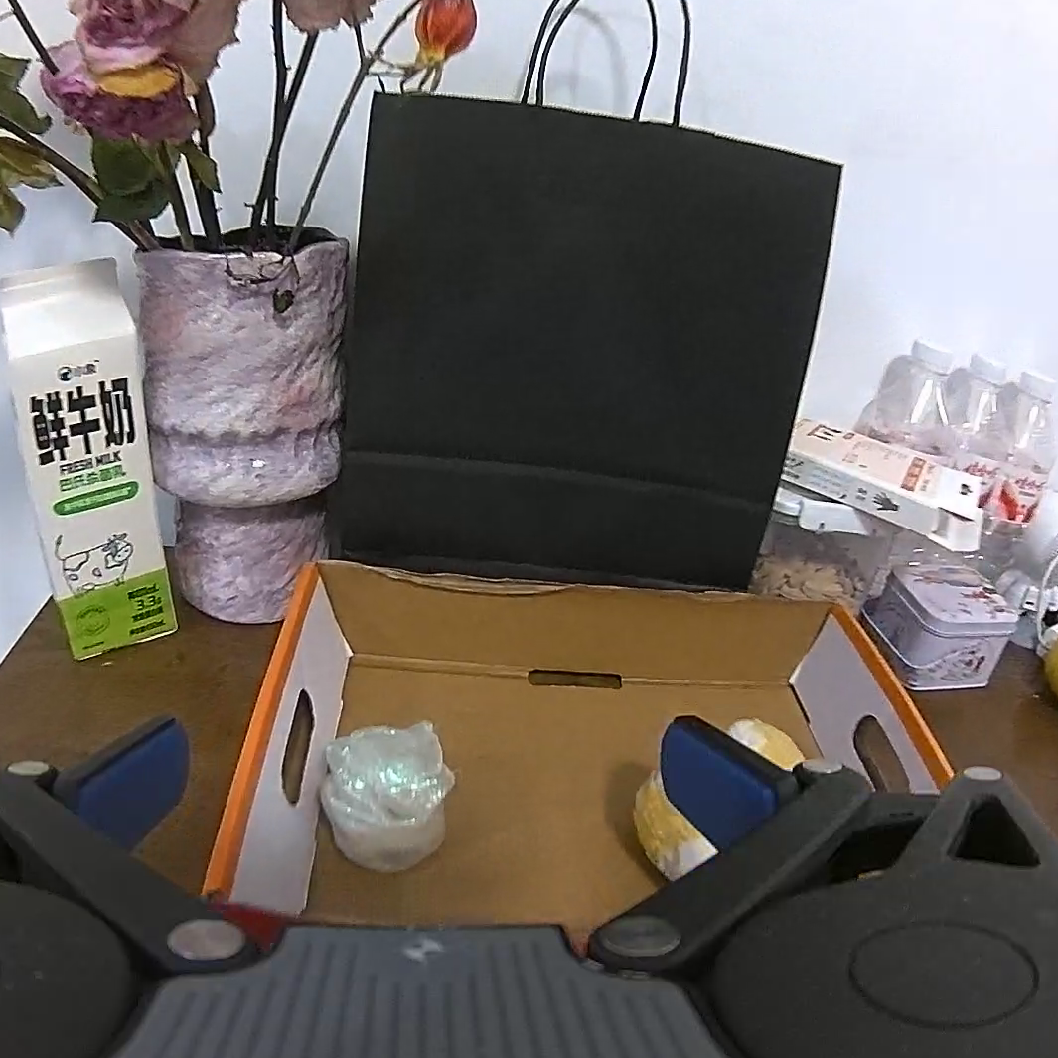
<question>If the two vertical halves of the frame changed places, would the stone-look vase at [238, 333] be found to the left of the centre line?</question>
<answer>no</answer>
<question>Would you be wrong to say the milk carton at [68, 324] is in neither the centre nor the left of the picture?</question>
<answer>yes</answer>
